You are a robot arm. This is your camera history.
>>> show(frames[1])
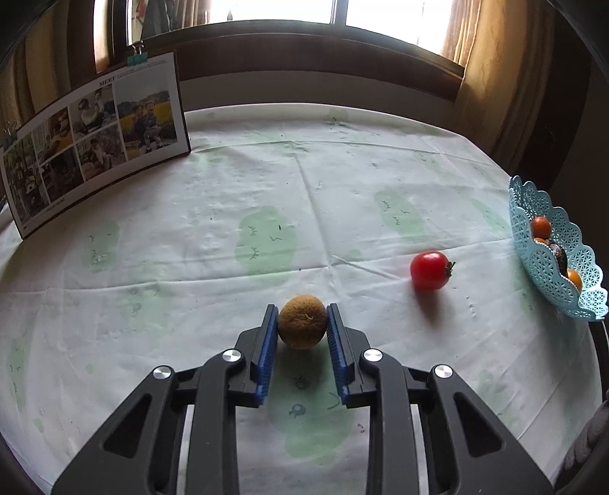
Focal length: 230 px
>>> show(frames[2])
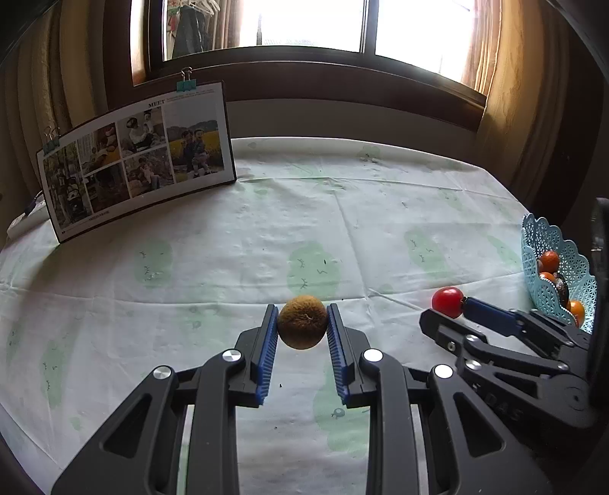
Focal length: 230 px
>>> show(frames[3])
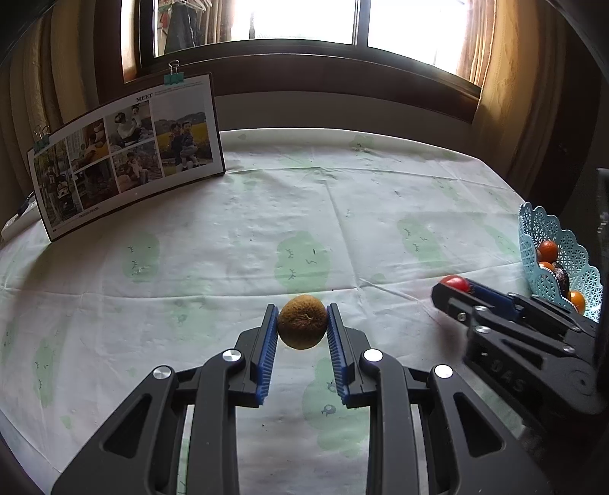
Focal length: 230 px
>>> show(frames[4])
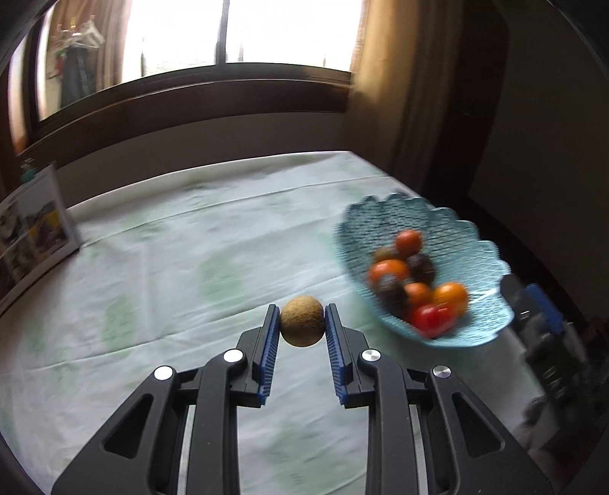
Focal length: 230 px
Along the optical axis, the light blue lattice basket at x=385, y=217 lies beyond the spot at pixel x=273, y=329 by 19.1 cm.
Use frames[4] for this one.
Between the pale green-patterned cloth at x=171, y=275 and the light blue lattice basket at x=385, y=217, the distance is 26.8 cm.
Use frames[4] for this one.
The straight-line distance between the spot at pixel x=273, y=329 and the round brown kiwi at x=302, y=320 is 1.8 cm.
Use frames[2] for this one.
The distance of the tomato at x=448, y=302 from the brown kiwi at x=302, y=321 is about 12.4 cm.
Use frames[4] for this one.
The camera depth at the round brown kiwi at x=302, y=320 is 11.1 cm.
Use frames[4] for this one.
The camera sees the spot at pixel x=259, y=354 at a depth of 7.9 cm.
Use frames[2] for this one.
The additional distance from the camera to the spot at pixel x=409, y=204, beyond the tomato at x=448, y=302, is 12.9 cm.
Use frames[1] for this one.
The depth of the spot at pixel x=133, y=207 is 18.3 cm.
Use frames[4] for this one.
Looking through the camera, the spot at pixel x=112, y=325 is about 17.2 cm away.
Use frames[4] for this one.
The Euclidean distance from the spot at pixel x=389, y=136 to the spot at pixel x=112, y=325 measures 89.5 cm.
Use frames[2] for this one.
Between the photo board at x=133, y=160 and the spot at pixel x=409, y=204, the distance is 36.4 cm.
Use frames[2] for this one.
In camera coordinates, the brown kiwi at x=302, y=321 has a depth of 10.8 cm.
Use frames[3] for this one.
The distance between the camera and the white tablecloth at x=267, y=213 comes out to 23.4 cm.
